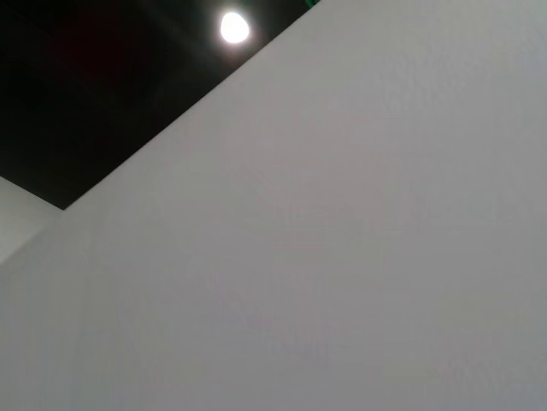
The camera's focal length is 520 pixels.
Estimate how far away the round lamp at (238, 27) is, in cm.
315.6
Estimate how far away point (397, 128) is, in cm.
76.9
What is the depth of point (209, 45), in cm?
378.8
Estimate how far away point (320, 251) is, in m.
0.732
